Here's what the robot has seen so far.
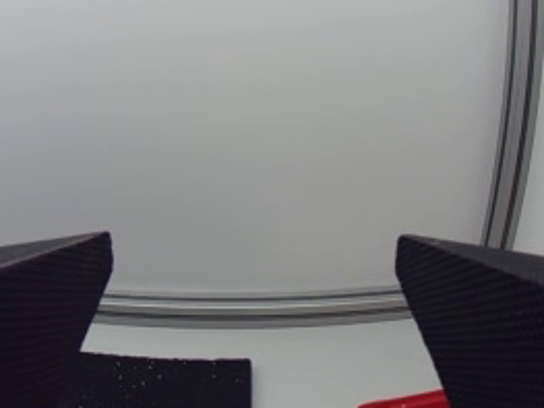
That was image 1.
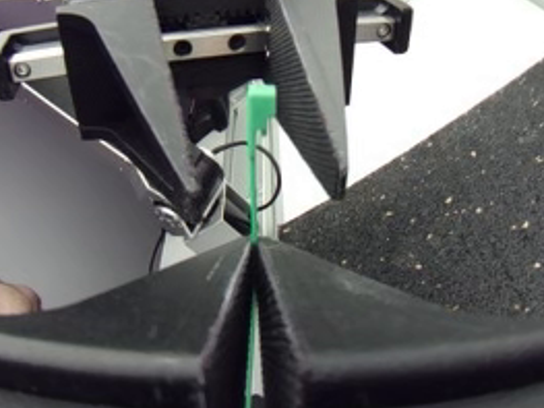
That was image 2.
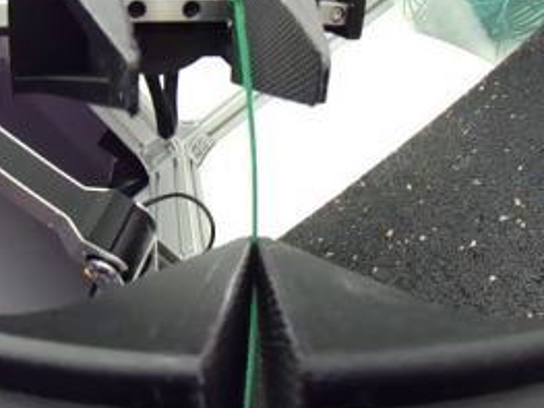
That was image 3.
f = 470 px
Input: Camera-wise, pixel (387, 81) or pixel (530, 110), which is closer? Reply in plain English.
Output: Comparing pixel (387, 81) with pixel (530, 110), the nearer to the camera is pixel (530, 110).
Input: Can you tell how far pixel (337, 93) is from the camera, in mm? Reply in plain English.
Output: In this image, the depth of pixel (337, 93) is roughly 665 millimetres.
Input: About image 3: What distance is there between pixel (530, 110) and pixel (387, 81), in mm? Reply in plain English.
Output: Measured in 3D, the distance from pixel (530, 110) to pixel (387, 81) is 244 millimetres.
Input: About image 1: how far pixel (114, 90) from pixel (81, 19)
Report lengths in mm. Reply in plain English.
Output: The real-world distance between pixel (114, 90) and pixel (81, 19) is approximately 103 millimetres.
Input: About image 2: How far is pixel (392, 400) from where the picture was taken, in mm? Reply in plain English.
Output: Pixel (392, 400) is at a depth of 41 millimetres.
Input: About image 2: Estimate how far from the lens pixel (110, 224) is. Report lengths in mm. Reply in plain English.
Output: Pixel (110, 224) has a depth from the camera of 1921 millimetres.
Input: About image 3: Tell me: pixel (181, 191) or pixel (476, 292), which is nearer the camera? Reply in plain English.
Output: The nearer to the camera, of pixel (181, 191) and pixel (476, 292), is pixel (476, 292).
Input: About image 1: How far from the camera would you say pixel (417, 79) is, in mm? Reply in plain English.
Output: Relative to the camera, pixel (417, 79) sits at a depth of 586 millimetres.
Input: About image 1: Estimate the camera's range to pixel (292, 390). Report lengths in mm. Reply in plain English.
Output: The depth of pixel (292, 390) is 557 millimetres.
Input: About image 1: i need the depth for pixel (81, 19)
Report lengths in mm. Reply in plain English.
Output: From the lens, pixel (81, 19) is about 531 millimetres away.
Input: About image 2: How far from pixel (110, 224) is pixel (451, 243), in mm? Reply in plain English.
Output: Going straight from pixel (451, 243) to pixel (110, 224) covers 1754 millimetres.
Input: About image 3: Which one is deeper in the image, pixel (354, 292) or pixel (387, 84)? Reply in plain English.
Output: Depth comparison of pixel (387, 84) and pixel (354, 292): the farther is pixel (387, 84).
